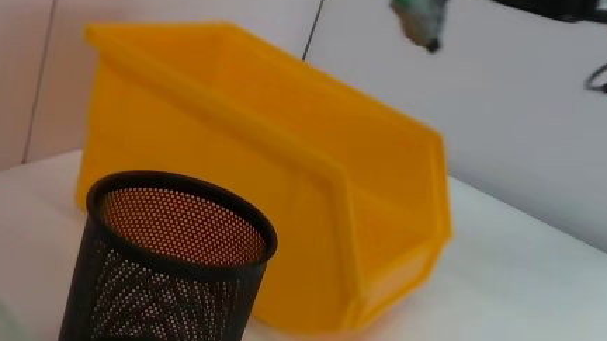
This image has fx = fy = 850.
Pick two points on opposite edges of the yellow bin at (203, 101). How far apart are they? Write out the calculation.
Actual span: about 24.0 cm
Edge pixels: (93, 91), (431, 269)
Apparent span = sqrt((431 - 93)^2 + (269 - 91)^2) = 382 px
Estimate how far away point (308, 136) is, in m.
0.601
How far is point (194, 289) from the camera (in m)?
0.355
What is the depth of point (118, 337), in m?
0.366
